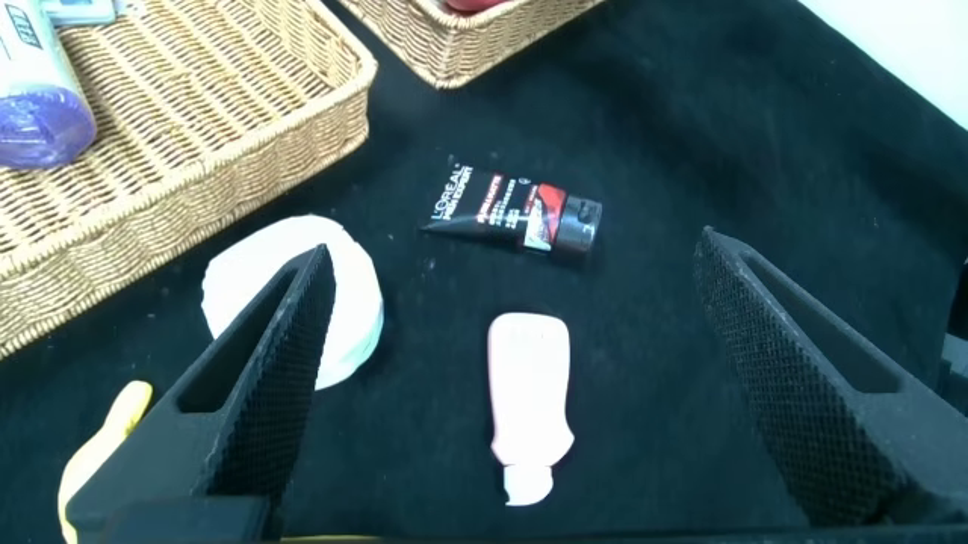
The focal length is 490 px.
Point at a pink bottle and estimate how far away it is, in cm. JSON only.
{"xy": [528, 384], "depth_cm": 30.3}
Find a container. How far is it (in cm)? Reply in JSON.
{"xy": [356, 302], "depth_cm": 29.1}
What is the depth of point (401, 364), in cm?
31.8
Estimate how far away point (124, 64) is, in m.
0.355
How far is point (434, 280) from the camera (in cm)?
35.0
